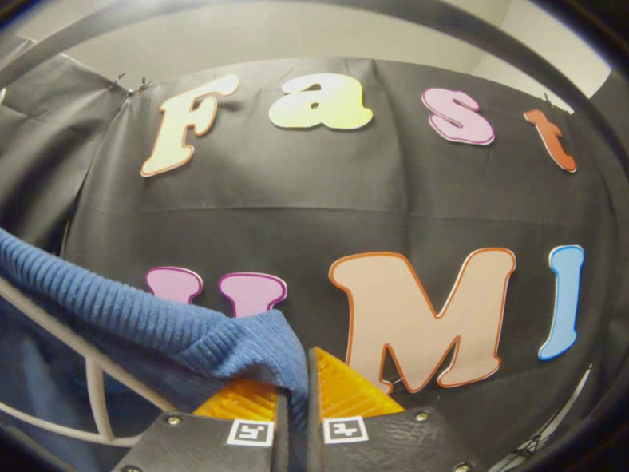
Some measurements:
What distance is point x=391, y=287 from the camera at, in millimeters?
Depth: 365 mm.
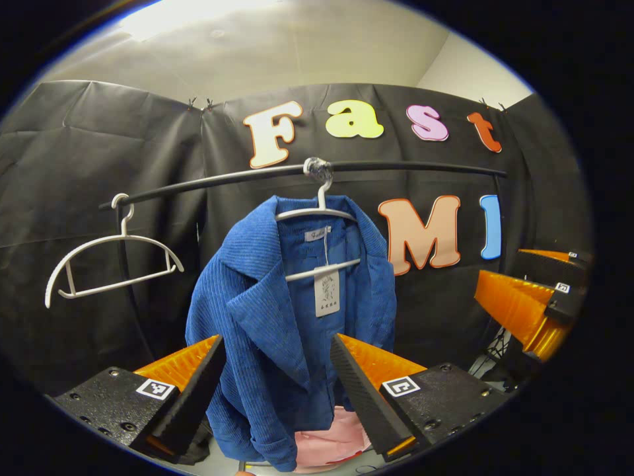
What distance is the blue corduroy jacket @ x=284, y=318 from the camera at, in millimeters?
Depth: 192 mm.
